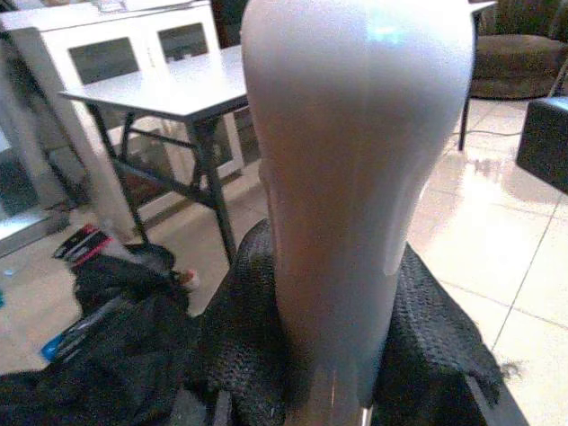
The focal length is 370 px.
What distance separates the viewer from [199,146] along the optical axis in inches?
27.84

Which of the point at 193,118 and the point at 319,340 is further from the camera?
the point at 193,118

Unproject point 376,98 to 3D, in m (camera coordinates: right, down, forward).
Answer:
(0.014, -0.017, 0.056)

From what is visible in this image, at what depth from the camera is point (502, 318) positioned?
93.3cm

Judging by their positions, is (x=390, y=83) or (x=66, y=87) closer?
(x=390, y=83)

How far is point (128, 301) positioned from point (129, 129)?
0.488 metres

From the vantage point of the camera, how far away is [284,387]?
0.061 m

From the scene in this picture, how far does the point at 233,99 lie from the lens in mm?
706

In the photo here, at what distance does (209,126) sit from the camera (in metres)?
0.694

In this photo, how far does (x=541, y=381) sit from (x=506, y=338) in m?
0.114

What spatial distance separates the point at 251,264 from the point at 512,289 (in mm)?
1149

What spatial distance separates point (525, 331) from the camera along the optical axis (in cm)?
89.4

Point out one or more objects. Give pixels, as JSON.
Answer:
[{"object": "pale handle", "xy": [348, 176]}]

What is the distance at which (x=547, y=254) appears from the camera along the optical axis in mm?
1095

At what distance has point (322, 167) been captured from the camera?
0.207 ft

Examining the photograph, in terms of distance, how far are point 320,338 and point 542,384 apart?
3.195 feet

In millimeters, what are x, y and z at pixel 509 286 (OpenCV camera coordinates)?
(630, 205, 1016)

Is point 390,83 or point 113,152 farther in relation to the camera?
point 113,152
